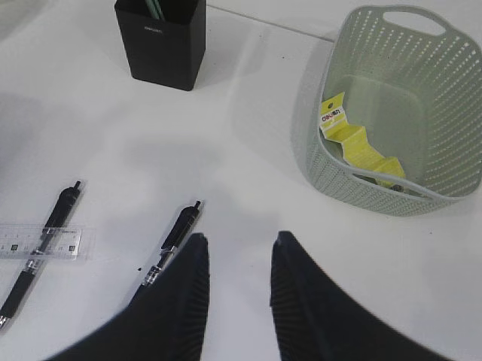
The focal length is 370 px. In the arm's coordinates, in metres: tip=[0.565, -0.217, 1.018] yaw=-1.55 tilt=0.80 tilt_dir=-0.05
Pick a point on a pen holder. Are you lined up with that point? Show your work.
Pen holder: pixel (164, 50)
Where the gripper would land if lowered straight down: (217, 286)
Offset right in the picture ≈ -0.057 m
Offset up in the picture ≈ 0.232 m
Picture right, in the arm's axes = (cos(yaw), sin(yaw)) = (cos(-1.55), sin(-1.55)) = (0.021, -1.000)
Picture up, in the arm's axes = (-sin(yaw), cos(yaw)) = (1.000, 0.021)
Move = offset right · picture right + offset up · picture up = -0.057 · (0.021, -1.000) + 0.232 · (1.000, 0.021) = (0.231, 0.062) m
New position = tip + move = (0.565, -0.217) + (0.231, 0.062) = (0.796, -0.155) m
Distance to move = √(0.231² + 0.062²) = 0.239 m
Lined up (within 0.02 m)? 0.239 ≥ 0.02, so no
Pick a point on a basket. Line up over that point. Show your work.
Basket: pixel (410, 83)
Where the gripper would land if lowered straight down: (217, 286)
Offset right in the picture ≈ 0.235 m
Offset up in the picture ≈ 0.236 m
Picture right, in the arm's axes = (cos(yaw), sin(yaw)) = (cos(-1.55), sin(-1.55)) = (0.021, -1.000)
Picture up, in the arm's axes = (-sin(yaw), cos(yaw)) = (1.000, 0.021)
Move = offset right · picture right + offset up · picture up = 0.235 · (0.021, -1.000) + 0.236 · (1.000, 0.021) = (0.241, -0.230) m
New position = tip + move = (0.565, -0.217) + (0.241, -0.230) = (0.806, -0.447) m
Distance to move = √(0.241² + (-0.230)²) = 0.333 m
Lined up before moving (within 0.02 m)? 0.333 ≥ 0.02, so no
